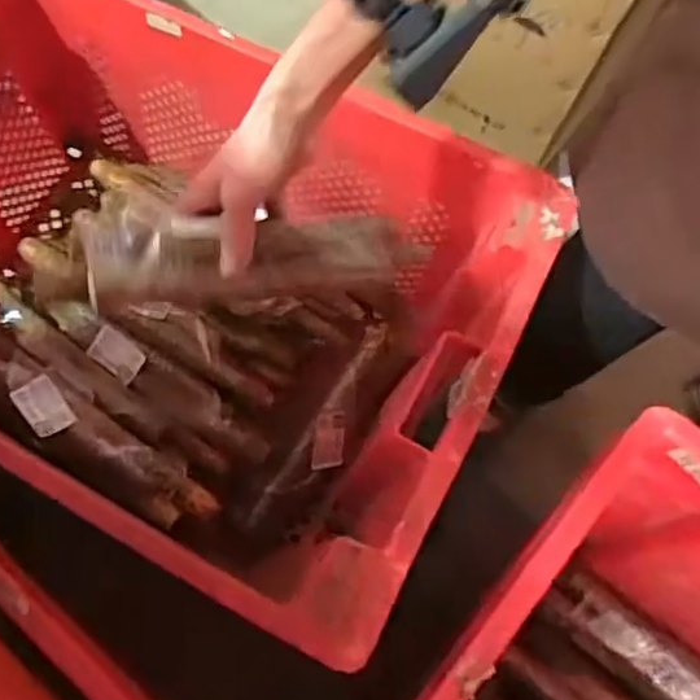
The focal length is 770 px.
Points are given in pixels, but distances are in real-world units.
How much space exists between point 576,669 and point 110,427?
0.481 m

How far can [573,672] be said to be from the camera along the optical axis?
76.9 cm

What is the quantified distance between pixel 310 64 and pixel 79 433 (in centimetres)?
43.4

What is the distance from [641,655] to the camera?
763 millimetres

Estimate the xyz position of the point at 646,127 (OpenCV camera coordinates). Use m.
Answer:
(0.199, -0.154, 0.543)

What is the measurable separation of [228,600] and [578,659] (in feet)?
1.301

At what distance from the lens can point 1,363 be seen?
0.731m

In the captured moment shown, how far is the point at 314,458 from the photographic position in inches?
33.06

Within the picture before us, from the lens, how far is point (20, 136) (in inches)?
32.16

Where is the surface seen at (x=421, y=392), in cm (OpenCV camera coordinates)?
(5.3, 3.0, 62.8)

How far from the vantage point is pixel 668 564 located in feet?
2.222

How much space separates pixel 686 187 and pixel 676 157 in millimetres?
21

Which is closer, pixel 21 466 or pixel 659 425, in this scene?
pixel 21 466

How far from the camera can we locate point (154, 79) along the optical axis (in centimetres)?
78.2

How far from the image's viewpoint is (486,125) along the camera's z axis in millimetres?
1067

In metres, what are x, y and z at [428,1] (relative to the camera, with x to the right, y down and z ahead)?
(0.046, -0.206, 0.441)

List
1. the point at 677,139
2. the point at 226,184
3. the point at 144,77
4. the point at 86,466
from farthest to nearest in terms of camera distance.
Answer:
the point at 144,77 → the point at 86,466 → the point at 677,139 → the point at 226,184

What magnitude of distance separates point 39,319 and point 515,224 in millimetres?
495

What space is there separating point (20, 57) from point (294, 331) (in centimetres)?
42.2

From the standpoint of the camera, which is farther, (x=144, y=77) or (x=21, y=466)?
(x=144, y=77)

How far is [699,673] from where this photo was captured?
2.471ft

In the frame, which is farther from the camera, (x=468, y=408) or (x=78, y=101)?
(x=78, y=101)

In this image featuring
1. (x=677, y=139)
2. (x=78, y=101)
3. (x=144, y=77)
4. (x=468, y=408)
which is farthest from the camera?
(x=78, y=101)
